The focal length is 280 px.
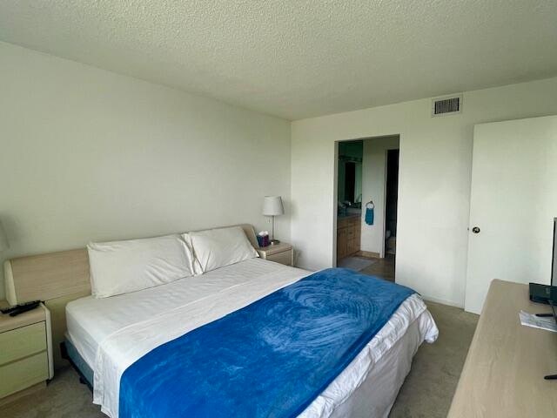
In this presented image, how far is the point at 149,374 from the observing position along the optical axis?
1279 mm

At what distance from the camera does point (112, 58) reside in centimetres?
227

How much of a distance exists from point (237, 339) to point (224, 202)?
2278mm

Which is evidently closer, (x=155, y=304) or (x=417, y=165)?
(x=155, y=304)

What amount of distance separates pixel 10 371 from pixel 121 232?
1.22 meters

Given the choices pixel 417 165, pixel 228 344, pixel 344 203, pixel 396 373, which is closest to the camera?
pixel 228 344

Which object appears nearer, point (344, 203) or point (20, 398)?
point (20, 398)

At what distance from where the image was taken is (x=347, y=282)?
91.8 inches

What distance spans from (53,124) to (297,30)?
2.04 metres

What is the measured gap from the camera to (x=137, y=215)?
278 centimetres

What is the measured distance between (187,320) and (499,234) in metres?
3.11

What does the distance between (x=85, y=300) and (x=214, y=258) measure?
3.73 ft

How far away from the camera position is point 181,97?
10.0 ft

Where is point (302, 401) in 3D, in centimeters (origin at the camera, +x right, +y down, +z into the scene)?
(9, 76, 110)

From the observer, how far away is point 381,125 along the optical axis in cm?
369

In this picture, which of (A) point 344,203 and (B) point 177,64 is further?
(A) point 344,203

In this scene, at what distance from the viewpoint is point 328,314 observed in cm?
178

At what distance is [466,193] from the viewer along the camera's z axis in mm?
3170

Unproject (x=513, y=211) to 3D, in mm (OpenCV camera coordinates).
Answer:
(2360, 22, 2801)

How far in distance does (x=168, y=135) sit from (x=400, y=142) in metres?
2.80

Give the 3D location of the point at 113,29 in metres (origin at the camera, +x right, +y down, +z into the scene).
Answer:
(-1.09, -1.19, 1.84)

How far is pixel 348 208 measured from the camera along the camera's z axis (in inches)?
235

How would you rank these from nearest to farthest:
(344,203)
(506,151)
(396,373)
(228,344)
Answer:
(228,344) < (396,373) < (506,151) < (344,203)
